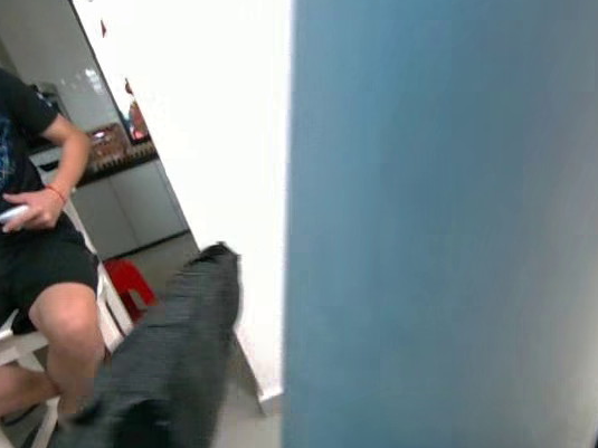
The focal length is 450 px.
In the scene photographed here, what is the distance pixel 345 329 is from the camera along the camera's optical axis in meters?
0.061

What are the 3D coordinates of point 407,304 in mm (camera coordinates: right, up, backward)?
(14, -10, -58)

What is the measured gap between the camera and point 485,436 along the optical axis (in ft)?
0.198

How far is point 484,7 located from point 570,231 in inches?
1.13

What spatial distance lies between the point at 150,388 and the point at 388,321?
34 mm

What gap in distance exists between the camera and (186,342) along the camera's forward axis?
0.071 m

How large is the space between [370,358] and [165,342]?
31mm

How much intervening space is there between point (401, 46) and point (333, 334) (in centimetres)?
3.8

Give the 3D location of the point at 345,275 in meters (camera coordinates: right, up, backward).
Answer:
(0.006, -0.007, -0.059)

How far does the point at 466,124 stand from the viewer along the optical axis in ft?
0.167

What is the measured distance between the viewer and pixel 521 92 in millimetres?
50

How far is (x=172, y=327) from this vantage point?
7.3 centimetres

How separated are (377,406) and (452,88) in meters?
0.043

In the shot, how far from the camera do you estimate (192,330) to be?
7.4 centimetres

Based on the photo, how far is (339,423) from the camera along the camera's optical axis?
0.219ft

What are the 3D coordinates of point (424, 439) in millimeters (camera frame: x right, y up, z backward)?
(17, -30, -62)

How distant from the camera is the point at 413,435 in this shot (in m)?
0.062
